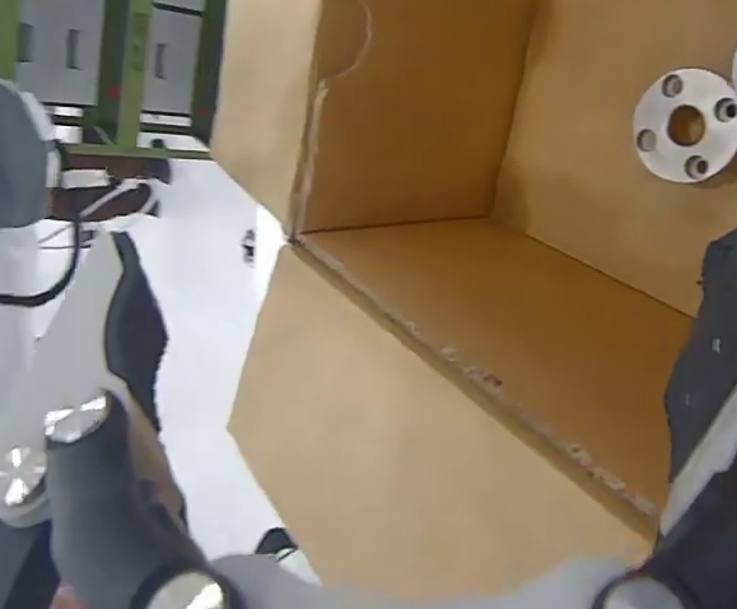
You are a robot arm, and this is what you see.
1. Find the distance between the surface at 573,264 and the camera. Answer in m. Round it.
Approximately 0.35 m
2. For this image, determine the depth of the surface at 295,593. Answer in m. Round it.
Approximately 0.07 m
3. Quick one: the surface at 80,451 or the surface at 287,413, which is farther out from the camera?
The surface at 287,413
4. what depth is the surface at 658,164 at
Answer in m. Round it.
Approximately 0.29 m
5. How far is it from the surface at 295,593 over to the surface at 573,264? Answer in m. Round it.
Approximately 0.31 m
